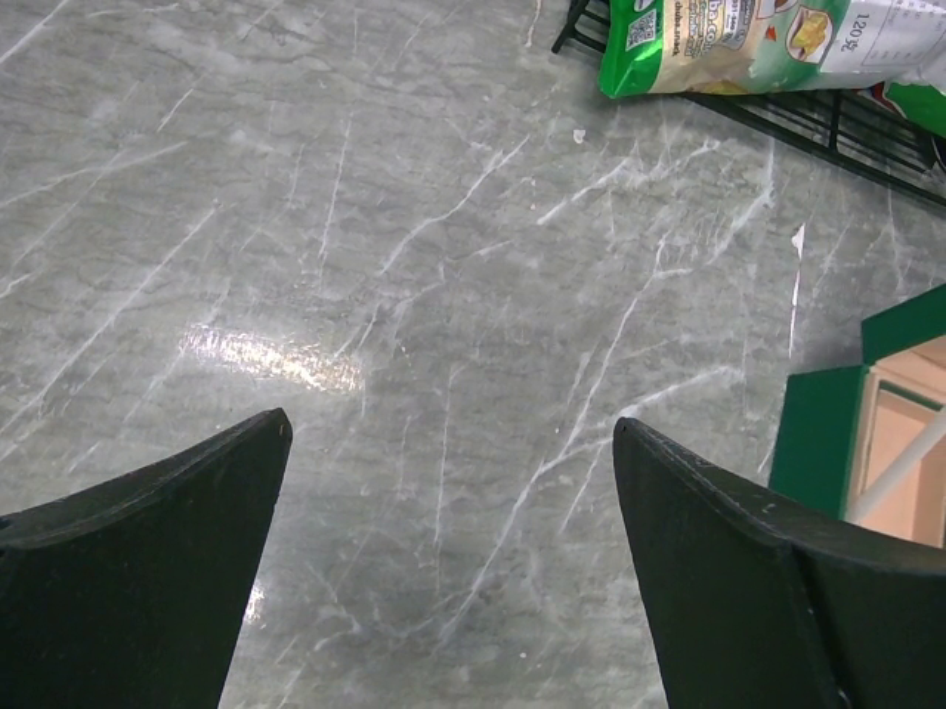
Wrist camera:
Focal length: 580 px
1. Looking down from my wrist, is the green packet @ (668, 45) off to my left?
A. Yes B. No
B
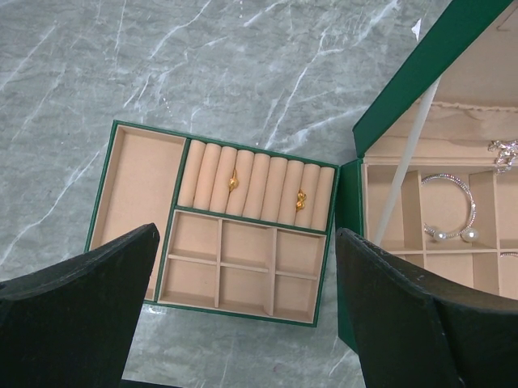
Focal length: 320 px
2. Looking down from my wrist, is the box @ (241, 214) off to my left?
A. Yes B. No
A
